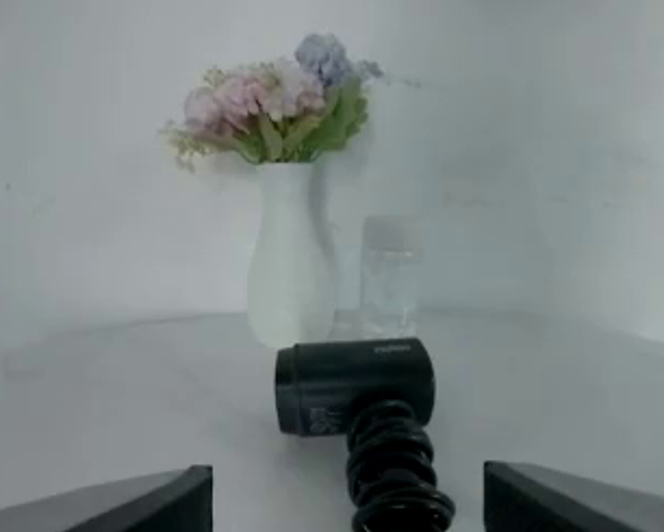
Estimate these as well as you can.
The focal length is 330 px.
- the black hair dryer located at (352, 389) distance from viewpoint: 0.218 meters.
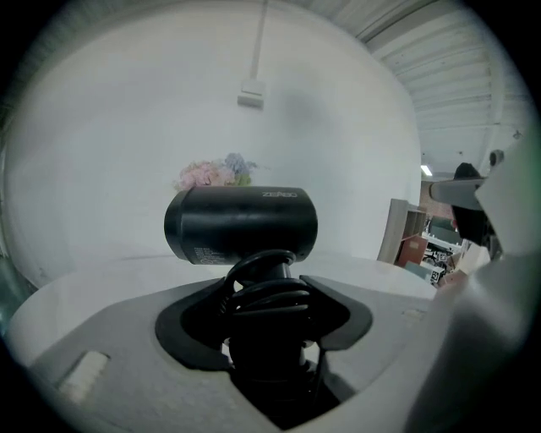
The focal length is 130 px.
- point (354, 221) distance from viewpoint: 0.598 meters.
